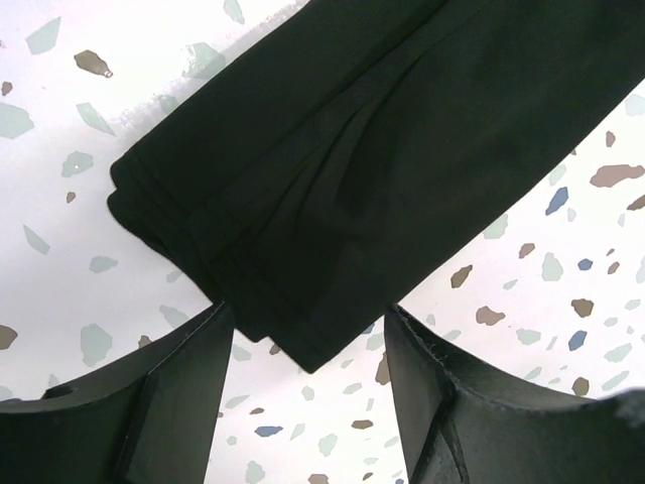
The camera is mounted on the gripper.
Report the distance the black fabric at (379, 128) lies ahead of the fingertips along the gripper's heading. No need to be exact. 66 millimeters ahead.
Is the black fabric at (379, 128) sitting left or right of the fingertips? For the black fabric at (379, 128), it's right.
